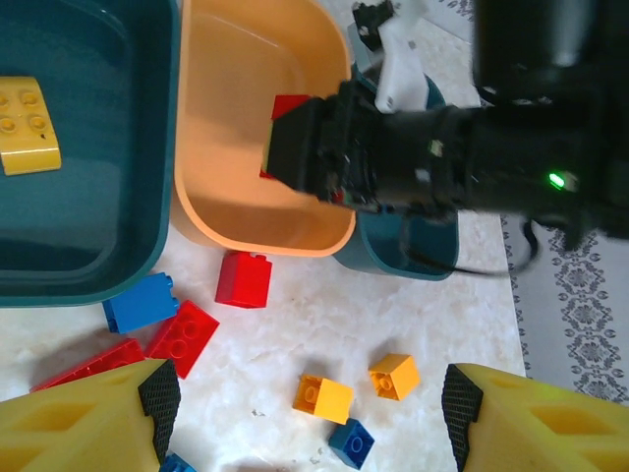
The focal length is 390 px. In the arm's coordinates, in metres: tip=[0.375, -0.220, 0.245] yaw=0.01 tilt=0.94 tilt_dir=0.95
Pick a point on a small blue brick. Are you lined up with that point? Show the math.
Small blue brick: at (147, 304)
Spot straight below the gripper: (109, 353)
Gap right in the image ≈ 0.017 m
Gap up in the image ≈ 0.032 m
Image right, in the arm's axes = (cos(yaw), sin(yaw)) = (cos(0.01), sin(0.01)) = (1.000, 0.010)
Image up, in the arm's axes = (-sin(yaw), cos(yaw)) = (-0.010, 1.000)
Move = gap right × image right + gap up × image up = 0.017 × (1.000, 0.010) + 0.032 × (-0.010, 1.000) = (0.017, 0.032) m
Goal = tip + move = (0.375, -0.220) + (0.017, 0.032) = (0.392, -0.188) m
Length of the move = √(0.017² + 0.032²) = 0.036 m
Lined up (within 0.02 m)? 0.036 ≥ 0.02, so no
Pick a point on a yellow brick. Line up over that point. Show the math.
Yellow brick: at (394, 376)
Spot straight below the gripper: (109, 353)
Gap right in the image ≈ 0.265 m
Gap up in the image ≈ -0.026 m
Image right, in the arm's axes = (cos(yaw), sin(yaw)) = (cos(0.01), sin(0.01)) = (1.000, 0.010)
Image up, in the arm's axes = (-sin(yaw), cos(yaw)) = (-0.010, 1.000)
Move = gap right × image right + gap up × image up = 0.265 × (1.000, 0.010) + (-0.026) × (-0.010, 1.000) = (0.265, -0.023) m
Goal = tip + move = (0.375, -0.220) + (0.265, -0.023) = (0.640, -0.243) m
Length of the move = √(0.265² + (-0.023)²) = 0.266 m
Already lined up (within 0.02 m)? 0.266 ≥ 0.02, so no
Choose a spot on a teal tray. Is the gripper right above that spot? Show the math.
Teal tray: at (84, 226)
Spot straight below the gripper: (109, 353)
Gap right in the image ≈ -0.023 m
Gap up in the image ≈ 0.084 m
Image right, in the arm's axes = (cos(yaw), sin(yaw)) = (cos(0.01), sin(0.01)) = (1.000, 0.010)
Image up, in the arm's axes = (-sin(yaw), cos(yaw)) = (-0.010, 1.000)
Move = gap right × image right + gap up × image up = -0.023 × (1.000, 0.010) + 0.084 × (-0.010, 1.000) = (-0.024, 0.084) m
Goal = tip + move = (0.375, -0.220) + (-0.024, 0.084) = (0.351, -0.136) m
Length of the move = √((-0.024)² + 0.084²) = 0.087 m
Lined up (within 0.02 m)? 0.087 ≥ 0.02, so no
